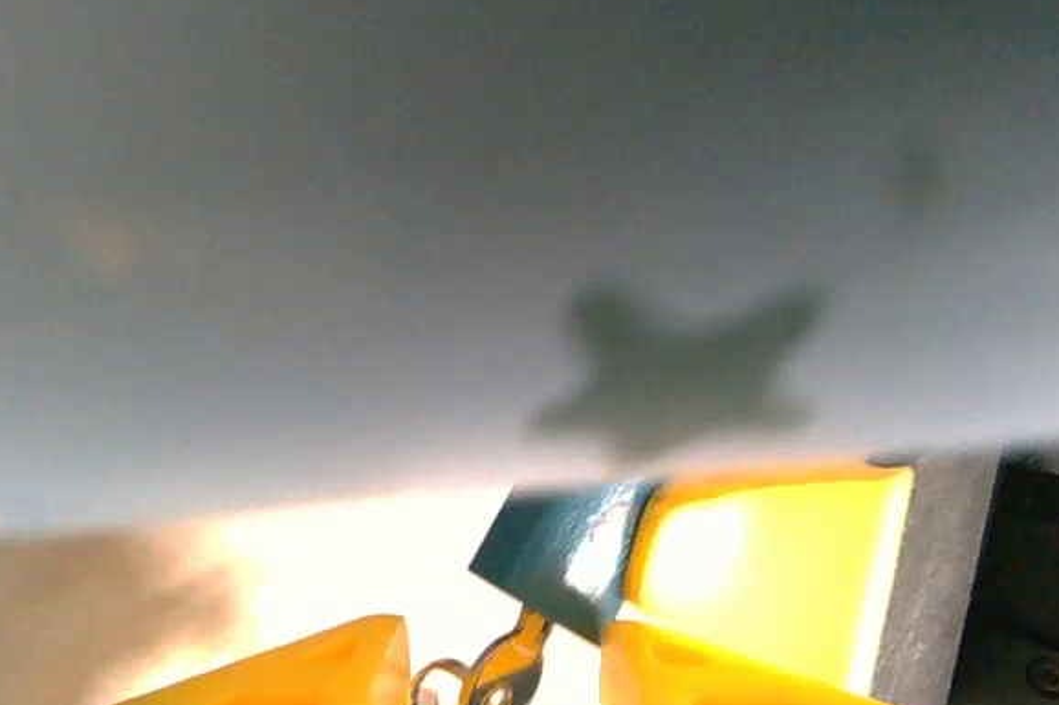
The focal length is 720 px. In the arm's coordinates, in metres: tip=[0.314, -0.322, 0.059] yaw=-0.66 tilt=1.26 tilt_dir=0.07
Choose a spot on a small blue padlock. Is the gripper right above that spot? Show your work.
Small blue padlock: pixel (568, 555)
Going straight down, the gripper lands at: (245, 632)
Error right in the image ≈ -0.007 m (as if seen from straight overhead; perspective puts the point's pixel right of the landing spot)
Error up in the image ≈ 0.012 m
Image right, in the arm's axes = (cos(yaw), sin(yaw)) = (cos(-0.66), sin(-0.66)) = (0.790, -0.613)
Image up, in the arm's axes = (-sin(yaw), cos(yaw)) = (0.613, 0.790)
Move = error right · image right + error up · image up = -0.007 · (0.790, -0.613) + 0.012 · (0.613, 0.790) = (0.002, 0.014) m
Target = tip + move = (0.314, -0.322) + (0.002, 0.014) = (0.316, -0.308) m
Distance to move = √(0.002² + 0.014²) = 0.014 m
Lined up (within 0.02 m)? 0.014 < 0.02, so yes
